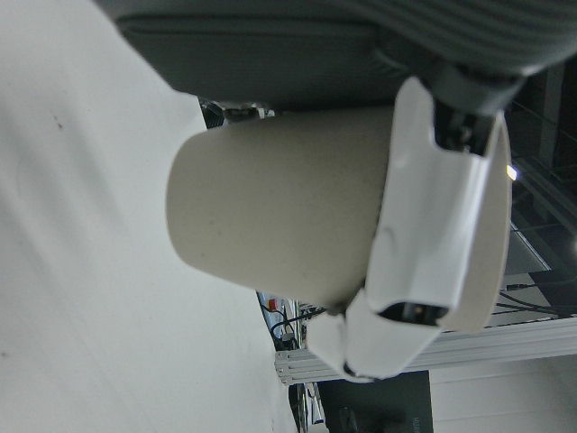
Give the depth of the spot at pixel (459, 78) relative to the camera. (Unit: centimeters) Close to 6.9 centimeters.
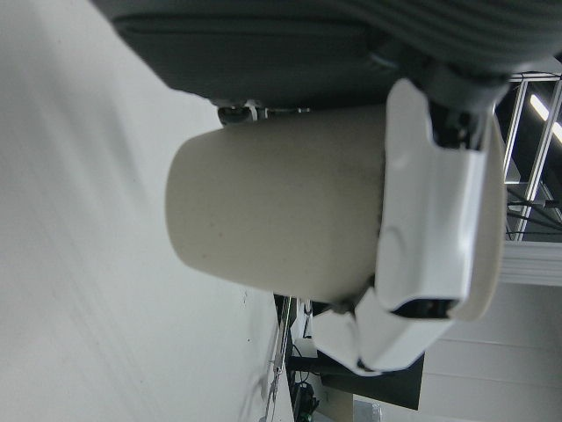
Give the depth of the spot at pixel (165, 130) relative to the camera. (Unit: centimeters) Close to 37.6 centimeters.
